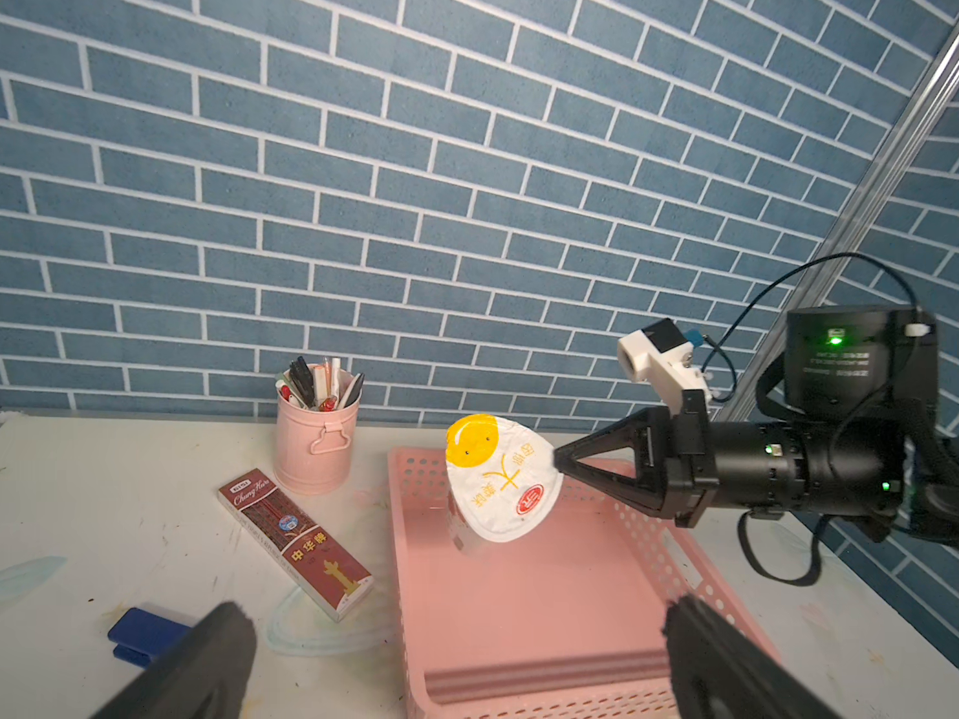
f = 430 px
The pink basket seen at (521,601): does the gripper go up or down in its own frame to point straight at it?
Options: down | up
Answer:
down
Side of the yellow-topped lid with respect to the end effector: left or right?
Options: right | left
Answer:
right
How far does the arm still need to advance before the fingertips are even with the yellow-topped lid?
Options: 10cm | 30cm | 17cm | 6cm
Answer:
17cm
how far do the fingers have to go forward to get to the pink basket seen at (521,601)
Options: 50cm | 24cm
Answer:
24cm
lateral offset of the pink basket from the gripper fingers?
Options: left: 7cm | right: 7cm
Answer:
right: 7cm
